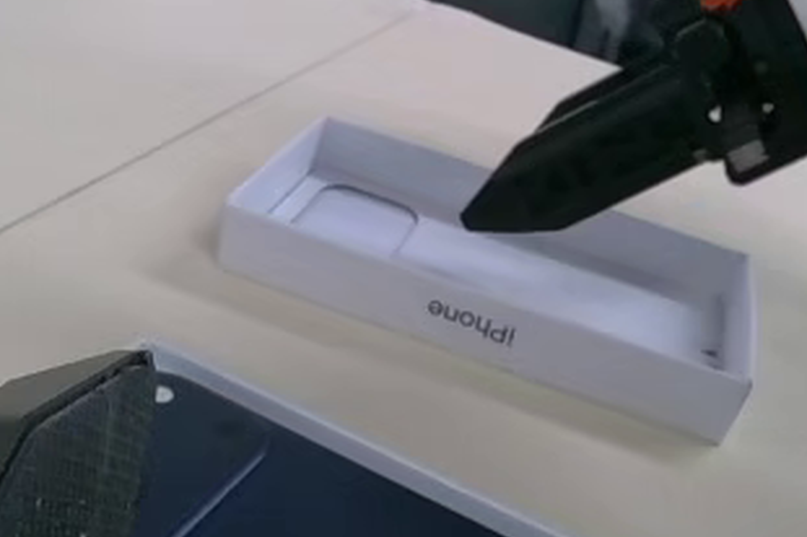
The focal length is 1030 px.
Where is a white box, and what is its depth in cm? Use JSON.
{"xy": [655, 297], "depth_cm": 38.2}
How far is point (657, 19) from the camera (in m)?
0.29
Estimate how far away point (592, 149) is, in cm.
30.2
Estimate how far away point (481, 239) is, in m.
0.39
